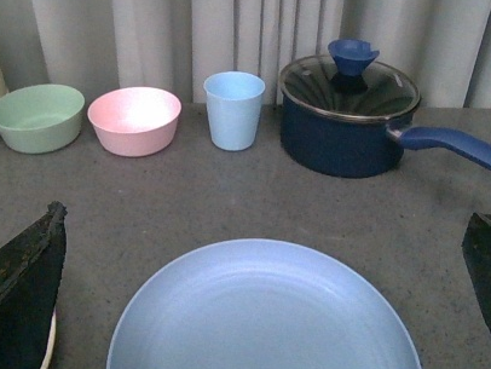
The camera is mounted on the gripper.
(1) The gripper tips — how far from the light blue plate at (243, 321) (centimetres)? Use a full sentence.
Solution: The straight-line distance between the gripper tips and the light blue plate at (243, 321) is 33 cm.
